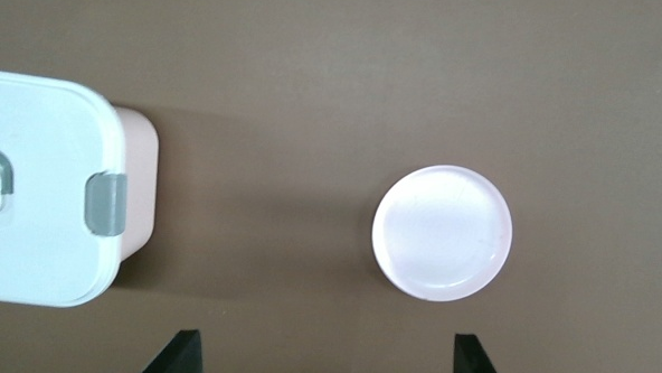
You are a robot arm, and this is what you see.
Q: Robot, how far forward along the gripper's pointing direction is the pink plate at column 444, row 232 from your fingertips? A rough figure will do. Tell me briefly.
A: About 426 mm.
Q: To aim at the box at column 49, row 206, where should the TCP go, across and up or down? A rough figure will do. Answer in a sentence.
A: Slide 310 mm to the left and 6 mm up.
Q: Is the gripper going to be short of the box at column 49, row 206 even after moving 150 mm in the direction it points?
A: yes
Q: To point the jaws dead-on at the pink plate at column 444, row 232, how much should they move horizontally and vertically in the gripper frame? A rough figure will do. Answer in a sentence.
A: To center the pink plate at column 444, row 232 on the tool axis, the gripper moves 129 mm to the right and 52 mm down.
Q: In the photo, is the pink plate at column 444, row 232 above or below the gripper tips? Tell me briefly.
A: In the photo, the pink plate at column 444, row 232 is above the gripper tips.
